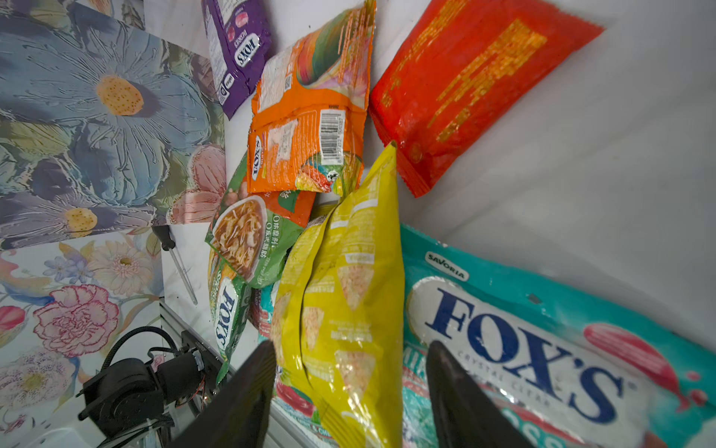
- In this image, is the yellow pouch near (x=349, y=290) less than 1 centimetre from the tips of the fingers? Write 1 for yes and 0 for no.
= 0
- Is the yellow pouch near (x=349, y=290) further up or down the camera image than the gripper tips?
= up
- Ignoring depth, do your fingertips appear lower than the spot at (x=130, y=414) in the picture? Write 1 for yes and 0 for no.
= 0
